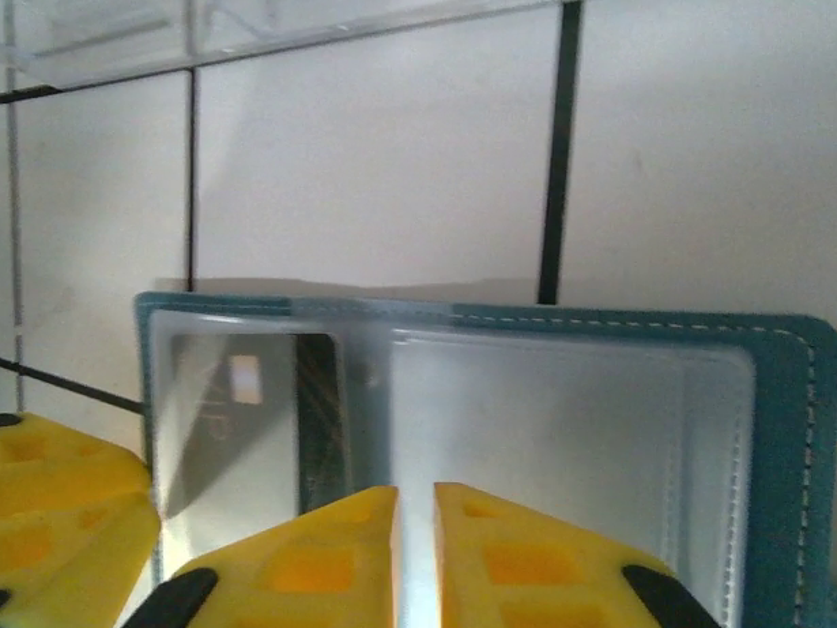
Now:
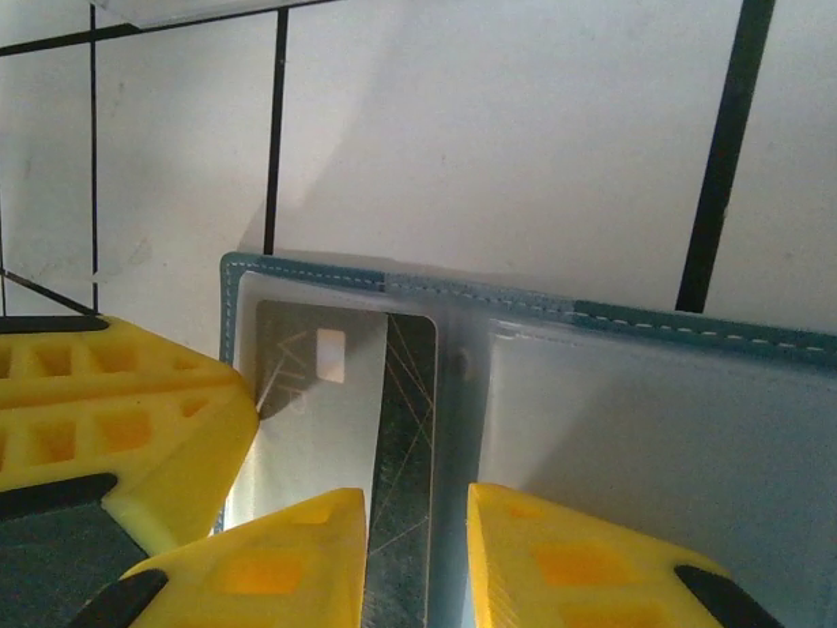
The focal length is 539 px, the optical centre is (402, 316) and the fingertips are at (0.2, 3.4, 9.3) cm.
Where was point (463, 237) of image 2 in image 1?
[357, 259]
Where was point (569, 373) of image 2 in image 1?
[460, 369]
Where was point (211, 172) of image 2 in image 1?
[129, 218]
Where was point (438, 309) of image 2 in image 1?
[338, 326]
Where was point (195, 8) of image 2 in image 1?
[111, 69]
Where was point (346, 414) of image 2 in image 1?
[266, 435]
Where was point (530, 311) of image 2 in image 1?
[420, 317]
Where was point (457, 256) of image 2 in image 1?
[351, 275]
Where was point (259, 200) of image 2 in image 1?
[175, 241]
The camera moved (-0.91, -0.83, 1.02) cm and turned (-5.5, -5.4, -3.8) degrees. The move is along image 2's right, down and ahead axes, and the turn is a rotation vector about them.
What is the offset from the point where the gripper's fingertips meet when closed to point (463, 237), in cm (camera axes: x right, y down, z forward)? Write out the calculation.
In image 1: (357, 259)
Lens distortion: small
With the camera's turn undone = (357, 259) rotated by (5.5, 5.4, 3.8) degrees = (413, 205)
Disparity in x = 413 - 463 = -50 px
Pixels from centre = 413 - 402 = 11 px
Depth = (focal length * move right - pixels from centre * move ahead) / disparity = (539 * (-0.91) - 11 * 1.02) / (-50) = (-490.49 - 11.22) / (-50) = -501.71 / (-50) = 10.0 cm
Right of the camera = (x - centre x) * depth / focal length = (463 - 402) * 10.0 / 539 = 1.1 cm
Down from the camera = (y - centre y) * depth / focal length = (237 - 316) * 10.0 / 539 = -1.5 cm
Offset = (right, down, depth) - fingertips = (1.1, -1.5, 10.0) - (0.2, 3.4, 9.3) = (0.9, -4.9, 0.7) cm
Between the fingers? no
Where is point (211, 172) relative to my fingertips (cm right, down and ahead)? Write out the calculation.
In image 1: (129, 218)
Lens distortion: small
With the camera's turn undone = (129, 218) rotated by (5.5, 5.4, 3.8) degrees = (193, 153)
Disparity in y = 153 - 172 = -19 px
Pixels from centre = 153 - 316 = -163 px
Depth = (focal length * move down - pixels from centre * move ahead) / disparity = (539 * (-0.83) - (-163) * 1.02) / (-19) = (-447.37 - (-166.26)) / (-19) = -281.11 / (-19) = 14.8 cm
Right of the camera = (x - centre x) * depth / focal length = (211 - 402) * 14.8 / 539 = -5.2 cm
Down from the camera = (y - centre y) * depth / focal length = (172 - 316) * 14.8 / 539 = -4.0 cm
Offset = (right, down, depth) - fingertips = (-5.2, -4.0, 14.8) - (0.2, 3.4, 9.3) = (-5.4, -7.4, 5.5) cm
Between the fingers? no
